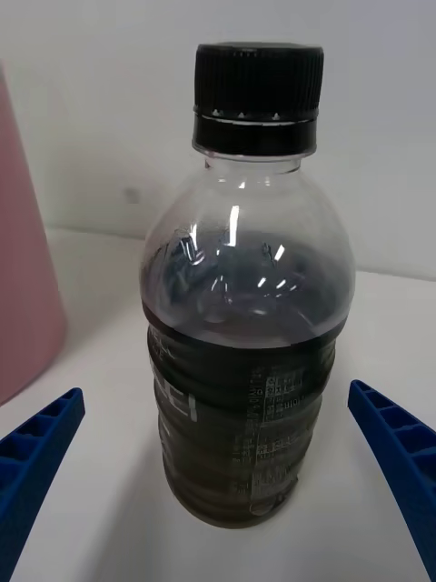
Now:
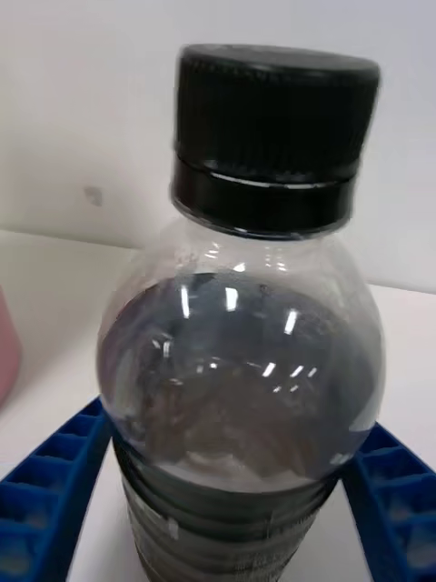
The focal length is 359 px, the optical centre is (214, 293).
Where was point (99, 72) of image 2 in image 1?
[138, 87]
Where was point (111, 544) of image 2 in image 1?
[137, 473]
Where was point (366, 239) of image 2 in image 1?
[384, 231]
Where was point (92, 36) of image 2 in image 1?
[132, 57]
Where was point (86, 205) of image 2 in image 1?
[126, 205]
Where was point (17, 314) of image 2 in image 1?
[65, 295]
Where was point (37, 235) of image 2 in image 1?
[83, 232]
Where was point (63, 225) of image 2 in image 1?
[105, 223]
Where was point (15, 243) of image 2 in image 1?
[64, 239]
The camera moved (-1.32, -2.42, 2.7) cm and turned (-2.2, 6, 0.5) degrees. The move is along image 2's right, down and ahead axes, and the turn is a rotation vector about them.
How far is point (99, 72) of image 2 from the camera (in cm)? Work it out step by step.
In image 1: (138, 87)
Lens distortion: too large to triangulate
Depth ≈ 26.8 cm
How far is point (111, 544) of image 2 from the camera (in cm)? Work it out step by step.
In image 1: (137, 473)
Lens distortion: small
Corrected for the turn = (137, 473) rotated by (2.2, -6, -0.5) degrees = (100, 462)
Disparity in y = 462 − 544 = -82 px
Pixels from centre = 462 − 293 = 169 px
Depth = (focal length × move down − pixels from centre × move ahead) / disparity = (359 × (-2.42) − 169 × 2.7) / (-82) = (-868.78 − 456.3) / (-82) = -1325.08 / (-82) = 16.2 cm
